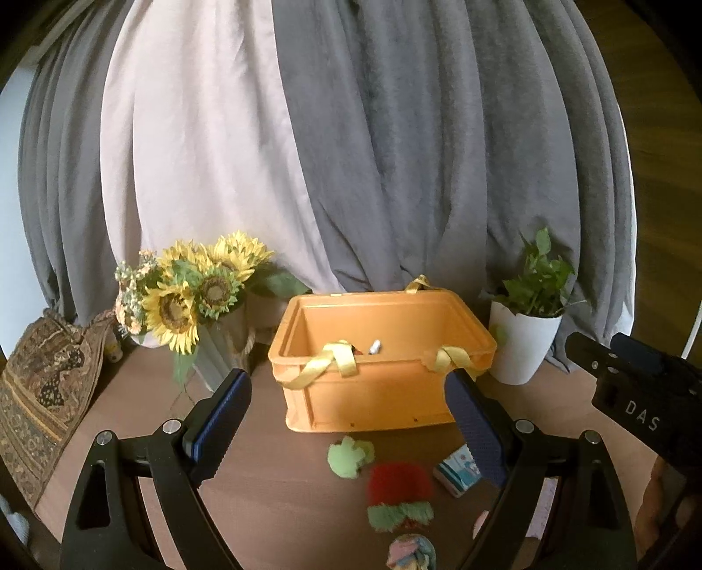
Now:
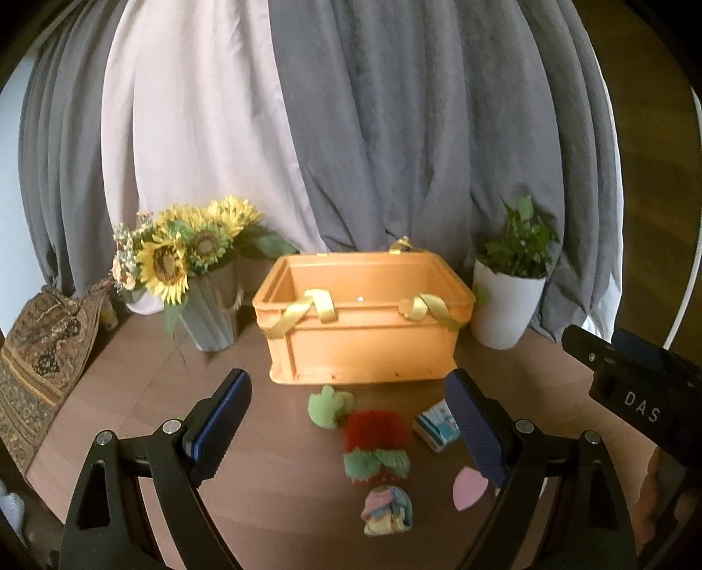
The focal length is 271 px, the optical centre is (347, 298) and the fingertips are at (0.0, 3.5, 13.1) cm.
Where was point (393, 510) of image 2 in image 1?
[418, 558]
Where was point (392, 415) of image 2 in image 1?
[415, 467]
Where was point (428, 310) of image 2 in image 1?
[451, 362]
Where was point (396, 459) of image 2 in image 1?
[421, 511]
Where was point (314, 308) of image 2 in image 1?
[335, 363]
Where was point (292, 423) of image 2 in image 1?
[313, 473]
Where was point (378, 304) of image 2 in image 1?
[400, 358]
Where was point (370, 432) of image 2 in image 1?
[394, 486]
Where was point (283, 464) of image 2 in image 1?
[305, 515]
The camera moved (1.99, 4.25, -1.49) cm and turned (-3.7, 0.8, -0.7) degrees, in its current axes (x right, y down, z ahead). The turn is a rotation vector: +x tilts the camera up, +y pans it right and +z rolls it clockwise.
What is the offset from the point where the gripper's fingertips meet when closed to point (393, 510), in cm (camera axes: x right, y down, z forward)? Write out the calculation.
In image 1: (418, 558)
Lens distortion: too large to triangulate
Estimated depth ~ 19.2 cm
Right of the camera ~ 4.3 cm
Down from the camera ~ 19.8 cm
Offset = (right, down, depth) - fingertips = (4.3, 19.8, 19.2) - (0.0, 3.5, 13.1) = (4.3, 16.3, 6.1) cm
Would closing now pinch that exact spot? no
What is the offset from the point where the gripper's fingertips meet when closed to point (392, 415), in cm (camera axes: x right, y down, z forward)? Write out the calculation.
In image 1: (415, 467)
Lens distortion: too large to triangulate
Estimated depth ~ 27.4 cm
Right of the camera ~ 4.9 cm
Down from the camera ~ 12.8 cm
Offset = (right, down, depth) - fingertips = (4.9, 12.8, 27.4) - (0.0, 3.5, 13.1) = (4.9, 9.3, 14.3) cm
Would closing now pinch that exact spot? no
